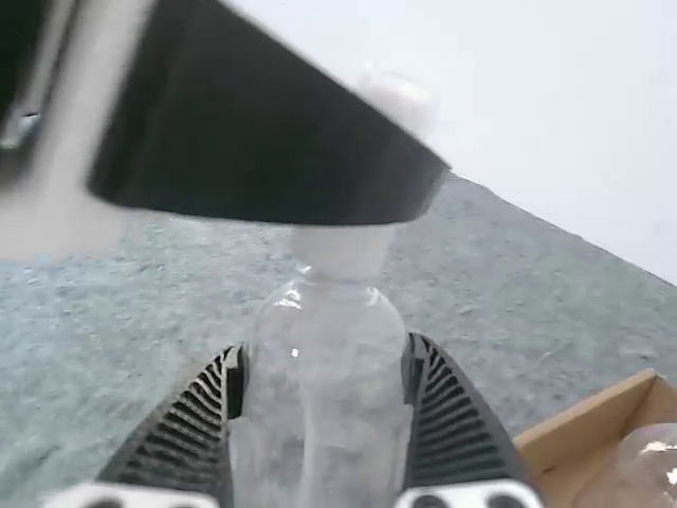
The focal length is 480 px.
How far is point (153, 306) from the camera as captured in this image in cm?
29.5

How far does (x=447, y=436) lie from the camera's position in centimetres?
9.1

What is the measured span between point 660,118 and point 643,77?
3.3 centimetres

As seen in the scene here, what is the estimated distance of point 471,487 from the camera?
77mm

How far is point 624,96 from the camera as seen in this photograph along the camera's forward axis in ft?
1.22

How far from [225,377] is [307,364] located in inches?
0.77

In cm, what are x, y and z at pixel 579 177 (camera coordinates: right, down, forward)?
(19.9, -6.7, 41.2)

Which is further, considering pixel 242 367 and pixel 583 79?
pixel 583 79

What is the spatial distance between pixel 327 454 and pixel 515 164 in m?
0.39

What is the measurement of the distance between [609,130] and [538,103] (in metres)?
0.06

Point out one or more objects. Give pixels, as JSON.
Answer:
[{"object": "clear bottle", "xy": [323, 391]}]

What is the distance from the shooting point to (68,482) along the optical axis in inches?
8.37

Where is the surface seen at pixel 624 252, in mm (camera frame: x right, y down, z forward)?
(235, -2, 407)

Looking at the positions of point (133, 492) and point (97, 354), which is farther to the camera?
point (97, 354)

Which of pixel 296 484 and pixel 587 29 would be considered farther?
pixel 587 29

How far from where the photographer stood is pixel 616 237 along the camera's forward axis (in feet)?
1.34

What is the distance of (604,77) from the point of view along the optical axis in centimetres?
37.8

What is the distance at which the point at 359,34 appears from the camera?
0.54 meters
